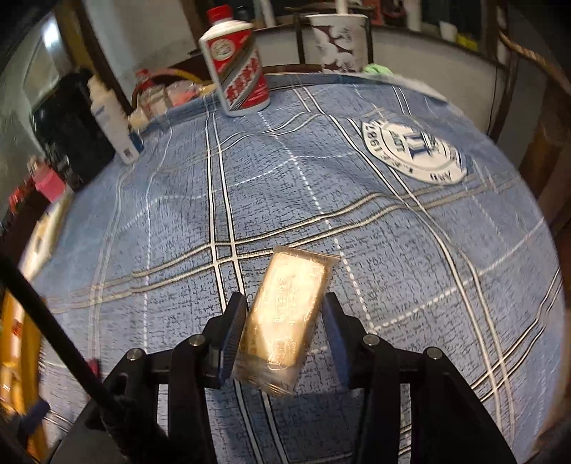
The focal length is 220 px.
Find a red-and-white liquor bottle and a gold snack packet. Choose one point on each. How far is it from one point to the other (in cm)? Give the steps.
Red-and-white liquor bottle: at (236, 68), depth ≈ 21.5 cm
Gold snack packet: at (286, 321), depth ≈ 11.2 cm
Difference across the image ≈ 27.4 cm
Depth difference = 21.5 − 11.2 = 10.3 cm
Straight-line distance = √(difference across the image² + depth difference²) = √(27.4² + 10.3²) = 29.3 cm
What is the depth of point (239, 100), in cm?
25.7
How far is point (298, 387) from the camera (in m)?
0.099
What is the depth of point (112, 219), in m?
0.210
